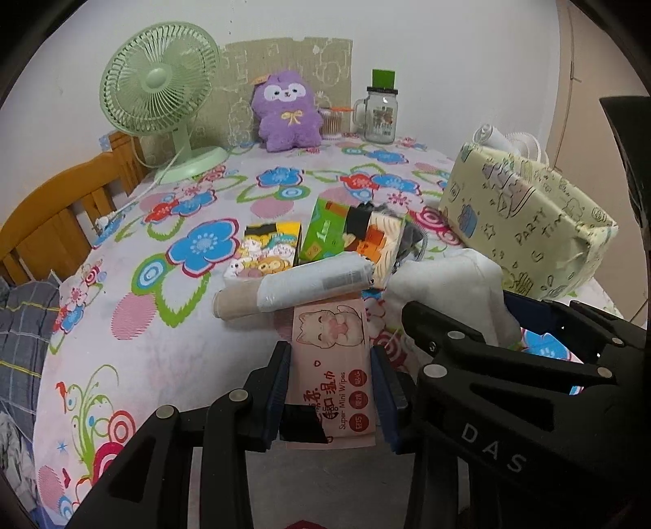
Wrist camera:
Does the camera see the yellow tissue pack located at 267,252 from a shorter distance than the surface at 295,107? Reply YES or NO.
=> YES
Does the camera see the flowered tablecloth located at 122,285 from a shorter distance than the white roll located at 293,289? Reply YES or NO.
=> NO
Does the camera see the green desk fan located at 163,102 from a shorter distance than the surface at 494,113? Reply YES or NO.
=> YES
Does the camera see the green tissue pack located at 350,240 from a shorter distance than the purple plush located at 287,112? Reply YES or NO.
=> YES
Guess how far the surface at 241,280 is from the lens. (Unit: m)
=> ~0.167 m
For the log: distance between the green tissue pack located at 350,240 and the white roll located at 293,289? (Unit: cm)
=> ~7.2 cm
